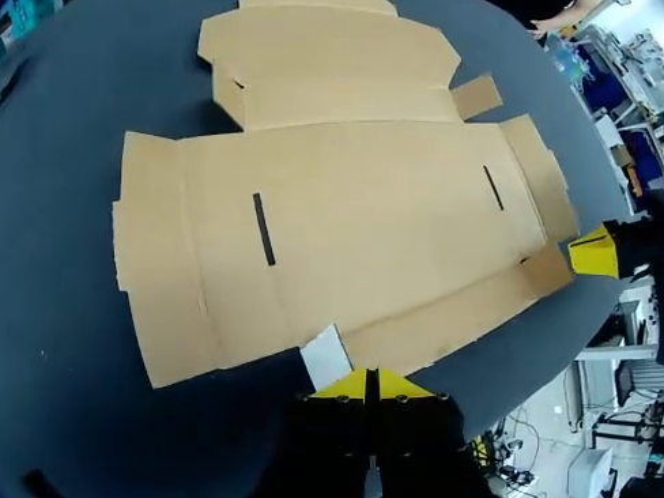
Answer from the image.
**Which is closer to where the photo was taken from, the spot at pixel (457,338) or the spot at pixel (369,22)?**
spot at pixel (457,338)

**Under 20 inches from the camera, the spot at pixel (536,172)? True or false?**
true

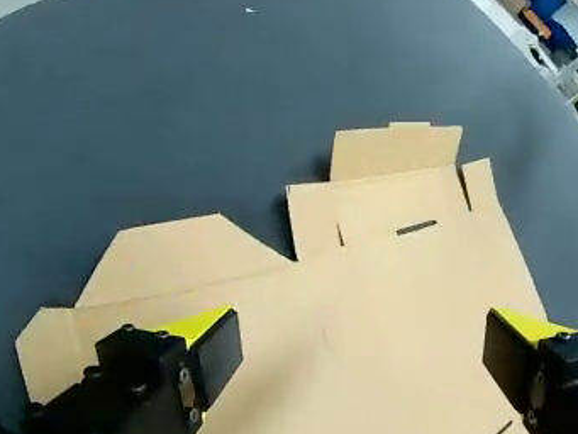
**Which is closer to where the photo was taken from, the spot at pixel (577,143) or the spot at pixel (343,61)?**
spot at pixel (343,61)

**Under 6 inches from the camera, the spot at pixel (209,375)? True or false?**
true

